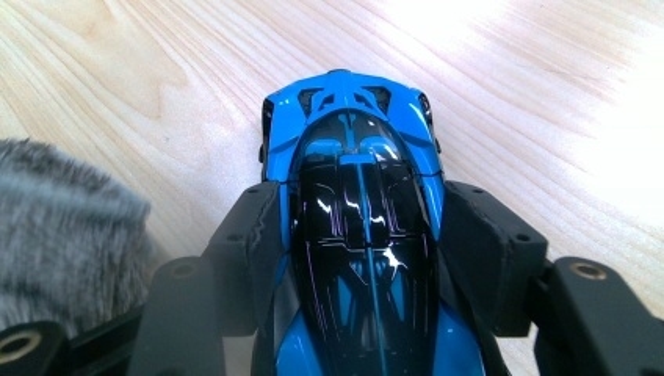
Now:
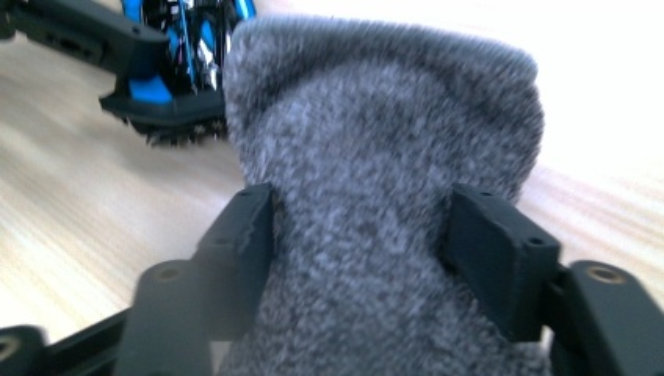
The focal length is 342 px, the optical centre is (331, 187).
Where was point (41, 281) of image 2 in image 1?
out of view
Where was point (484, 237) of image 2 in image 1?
on the gripper
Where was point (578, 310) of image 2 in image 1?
on the gripper
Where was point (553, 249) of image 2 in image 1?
on the gripper
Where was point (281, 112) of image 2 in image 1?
out of view
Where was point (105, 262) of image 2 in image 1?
out of view
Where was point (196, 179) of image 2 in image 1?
out of view
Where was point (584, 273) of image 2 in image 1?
on the gripper
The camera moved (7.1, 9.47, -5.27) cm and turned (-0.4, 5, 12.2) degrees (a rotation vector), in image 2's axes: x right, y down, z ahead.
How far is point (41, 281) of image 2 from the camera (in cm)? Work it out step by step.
In image 1: out of view, so can't triangulate
Depth by eye ≈ 12.4 cm
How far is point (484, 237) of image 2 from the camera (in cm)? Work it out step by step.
In image 1: it moves with the camera, so can't triangulate
Depth by eye ≈ 7.5 cm
